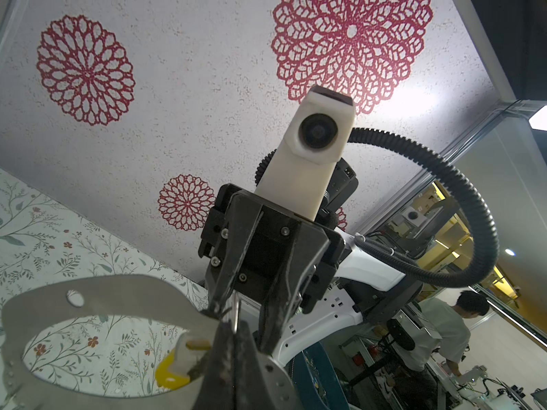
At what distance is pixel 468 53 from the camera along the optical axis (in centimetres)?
68.1

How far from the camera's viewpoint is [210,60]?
1.707 feet

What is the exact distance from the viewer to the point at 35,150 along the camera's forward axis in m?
0.482

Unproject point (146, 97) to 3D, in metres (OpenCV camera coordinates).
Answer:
(-0.310, -0.247, 0.512)

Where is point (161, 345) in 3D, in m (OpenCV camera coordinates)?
(-0.239, 0.281, 0.458)

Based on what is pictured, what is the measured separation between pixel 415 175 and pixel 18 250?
1027mm

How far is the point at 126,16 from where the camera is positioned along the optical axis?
1.454 feet

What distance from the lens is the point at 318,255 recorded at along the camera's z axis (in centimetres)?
15.2

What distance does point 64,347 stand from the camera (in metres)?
0.318

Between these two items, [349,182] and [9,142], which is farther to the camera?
[9,142]

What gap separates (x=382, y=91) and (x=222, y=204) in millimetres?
641

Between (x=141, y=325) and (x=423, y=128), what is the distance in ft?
2.883

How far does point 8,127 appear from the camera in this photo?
44.8 cm

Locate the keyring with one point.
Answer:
(108,287)

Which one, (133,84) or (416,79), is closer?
(133,84)

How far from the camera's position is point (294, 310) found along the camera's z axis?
0.490 ft

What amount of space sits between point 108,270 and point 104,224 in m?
0.196

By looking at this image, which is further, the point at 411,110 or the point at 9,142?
the point at 411,110
